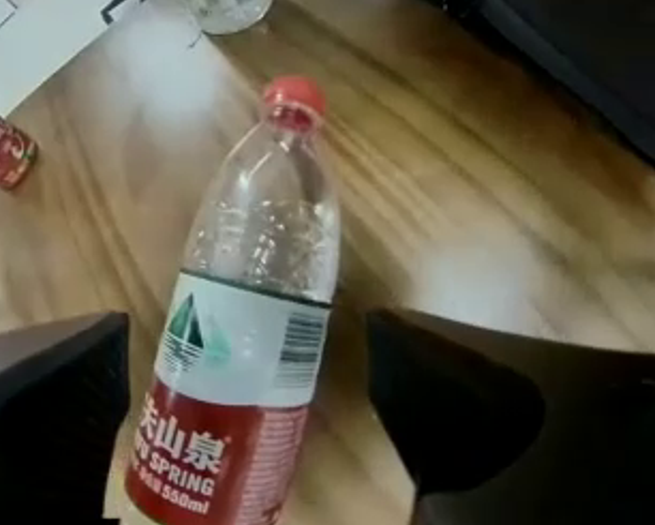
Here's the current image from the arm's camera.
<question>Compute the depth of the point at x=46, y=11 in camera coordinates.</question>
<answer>132.8 cm</answer>
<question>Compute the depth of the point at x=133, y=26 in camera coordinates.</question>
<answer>21.1 cm</answer>
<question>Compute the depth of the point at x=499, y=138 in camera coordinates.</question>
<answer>17.9 cm</answer>
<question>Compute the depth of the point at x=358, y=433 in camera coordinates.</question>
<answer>17.0 cm</answer>
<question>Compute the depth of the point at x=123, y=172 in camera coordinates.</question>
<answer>19.5 cm</answer>
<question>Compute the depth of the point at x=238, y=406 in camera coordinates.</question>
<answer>11.2 cm</answer>
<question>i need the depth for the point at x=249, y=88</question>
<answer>19.4 cm</answer>
